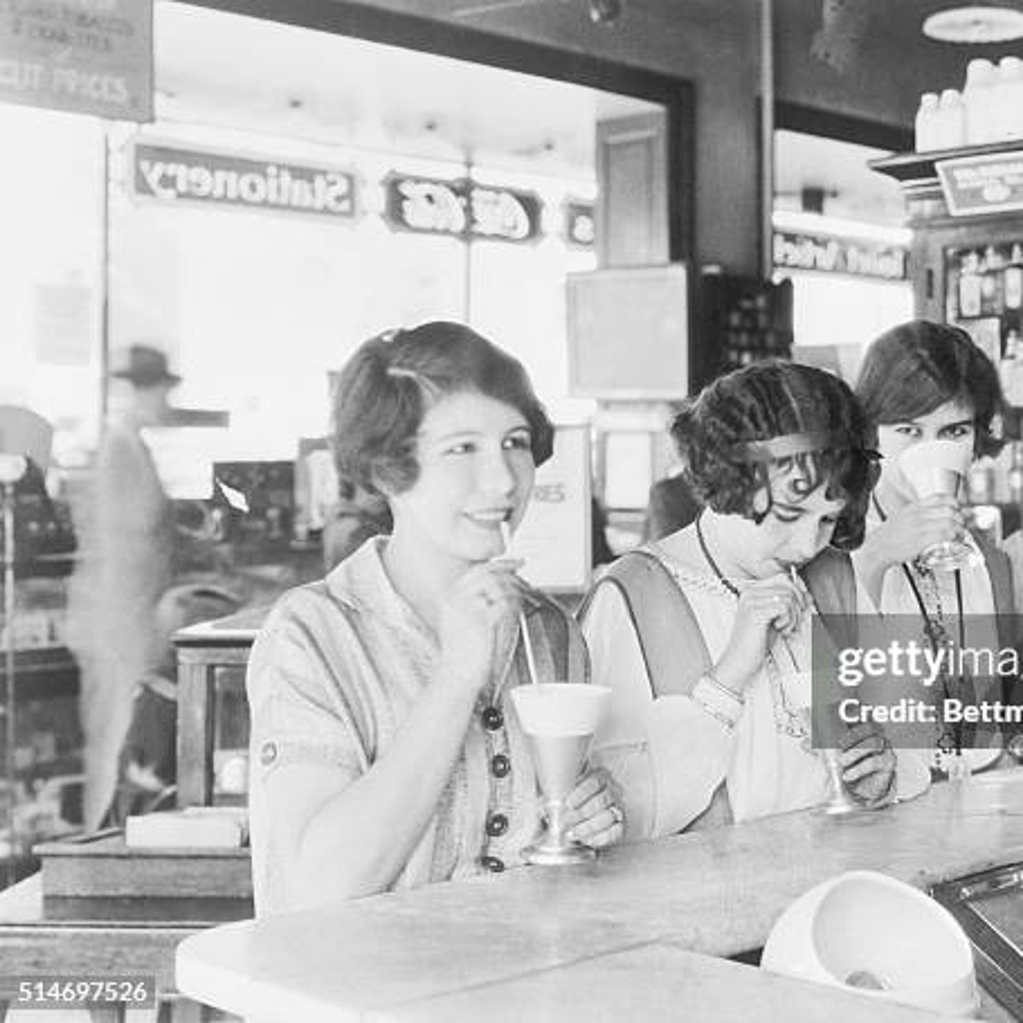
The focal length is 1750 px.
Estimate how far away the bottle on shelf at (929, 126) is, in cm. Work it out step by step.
Edges: (926, 93), (929, 151)
Physical size ≈ 11.3 cm
Apparent size = √((929 - 926)² + (151 - 93)²) = 58 px
Distance = focal length · physical size / apparent size = 1750 · 11.3 / 58 = 340.9 cm
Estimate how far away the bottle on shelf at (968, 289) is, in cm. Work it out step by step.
Edges: (970, 253), (970, 317)
Physical size ≈ 12.6 cm
Apparent size = 317 - 253 = 64 px
Distance = focal length · physical size / apparent size = 1750 · 12.6 / 64 = 344.5 cm
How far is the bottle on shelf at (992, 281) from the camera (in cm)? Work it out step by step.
Edges: (993, 246), (991, 316)
Physical size ≈ 14.1 cm
Apparent size = √((993 - 991)² + (316 - 246)²) = 70 px
Distance = focal length · physical size / apparent size = 1750 · 14.1 / 70 = 352.5 cm
